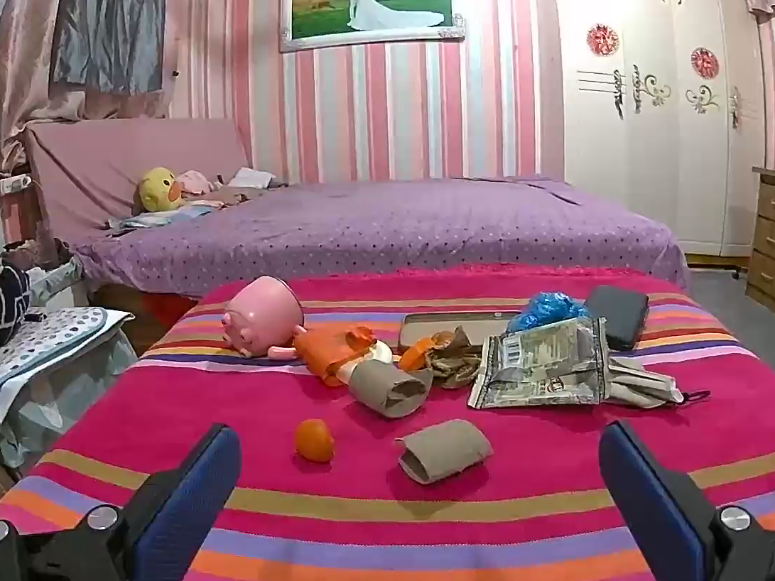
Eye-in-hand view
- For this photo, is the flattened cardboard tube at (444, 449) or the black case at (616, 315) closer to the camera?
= flattened cardboard tube
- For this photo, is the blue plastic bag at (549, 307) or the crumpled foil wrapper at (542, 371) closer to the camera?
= crumpled foil wrapper
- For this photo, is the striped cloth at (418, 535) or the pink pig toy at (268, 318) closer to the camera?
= striped cloth
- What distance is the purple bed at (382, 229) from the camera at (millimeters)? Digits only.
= 1243
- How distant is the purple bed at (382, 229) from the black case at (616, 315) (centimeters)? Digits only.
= 85.6
